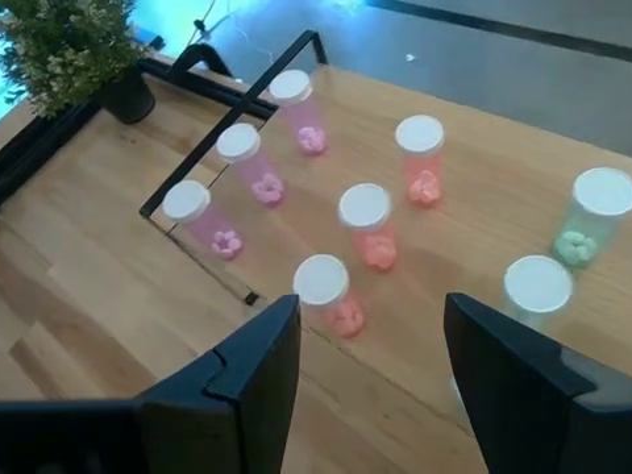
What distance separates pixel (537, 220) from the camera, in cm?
Close to 25.6cm.

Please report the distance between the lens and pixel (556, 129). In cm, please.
Its depth is about 145.0cm.

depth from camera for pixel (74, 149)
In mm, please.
Somewhere near 656mm.

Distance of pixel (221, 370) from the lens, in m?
About 0.067m from the camera.

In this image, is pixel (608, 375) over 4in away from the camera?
No.

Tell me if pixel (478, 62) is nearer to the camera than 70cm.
No.

